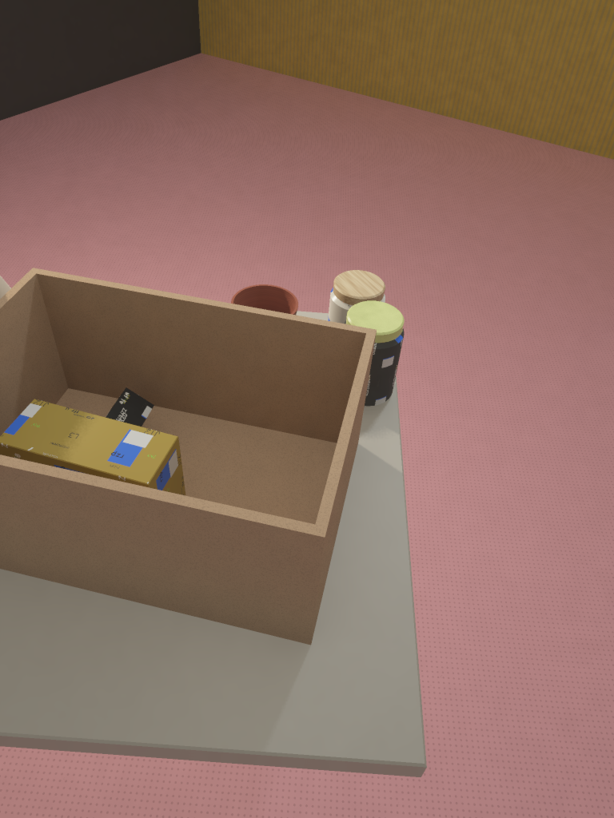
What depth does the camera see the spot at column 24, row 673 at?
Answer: The depth is 0.543 m.
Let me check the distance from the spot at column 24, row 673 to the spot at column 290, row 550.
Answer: Roughly 0.268 m.
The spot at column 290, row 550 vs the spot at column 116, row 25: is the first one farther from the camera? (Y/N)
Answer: N
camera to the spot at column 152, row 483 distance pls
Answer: I'd say 0.576 m.
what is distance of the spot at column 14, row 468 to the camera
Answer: It's about 0.488 m away.
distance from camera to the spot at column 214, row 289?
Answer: 2.360 m.
